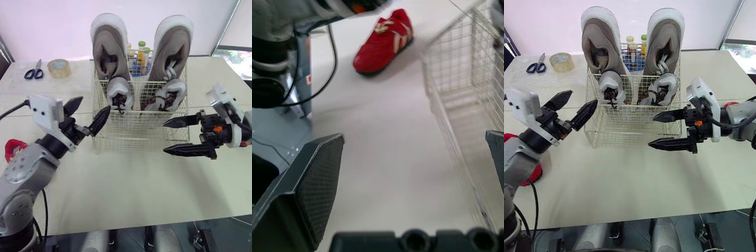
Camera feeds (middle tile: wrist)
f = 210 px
* **the red shoe located at (x=385, y=39) est. width:** 71 mm
* **the red shoe located at (x=385, y=39) major axis length:** 155 mm
